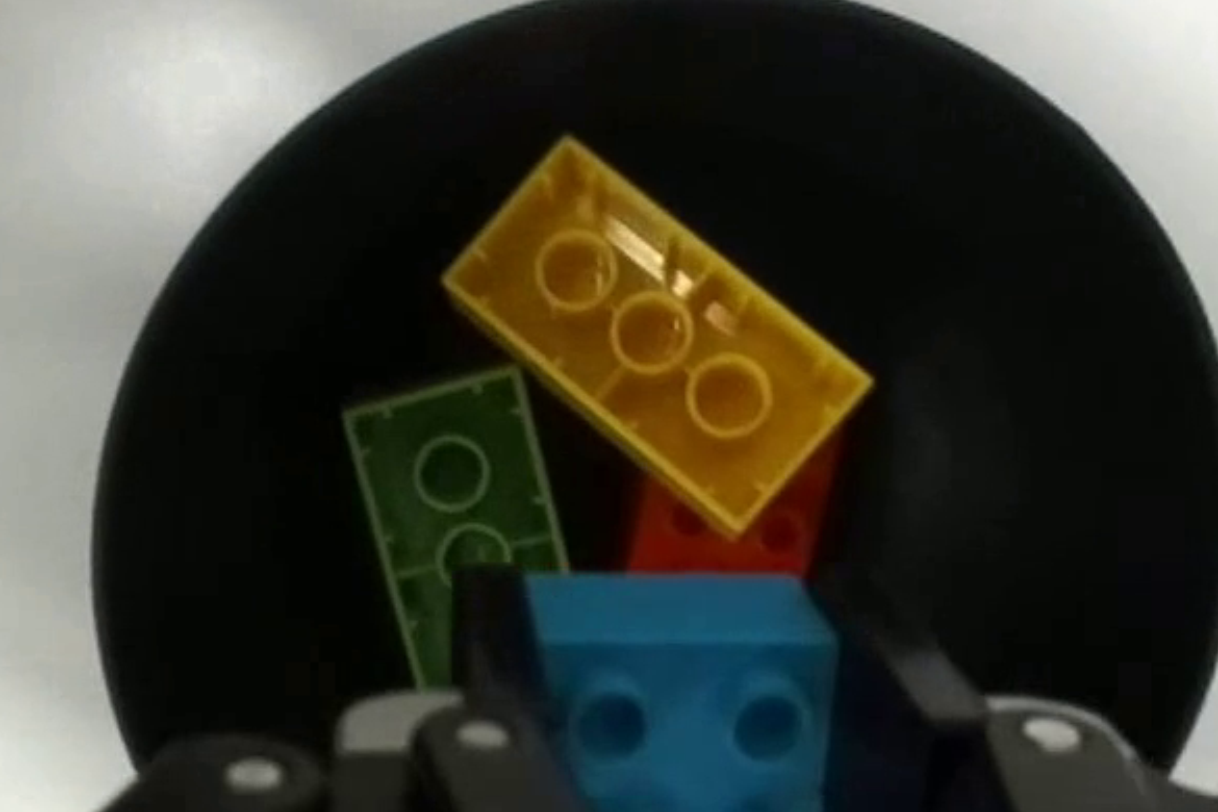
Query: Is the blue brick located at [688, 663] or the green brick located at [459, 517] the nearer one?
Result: The blue brick, by the look of it.
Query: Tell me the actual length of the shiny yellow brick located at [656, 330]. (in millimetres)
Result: 62 mm.
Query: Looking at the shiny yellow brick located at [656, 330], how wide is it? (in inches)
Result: About 1.2 in, judging by the image.
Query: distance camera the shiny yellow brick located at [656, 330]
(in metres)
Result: Roughly 0.241 m.
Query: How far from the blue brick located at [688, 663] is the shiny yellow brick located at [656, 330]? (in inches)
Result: Roughly 3.7 in in a straight line.
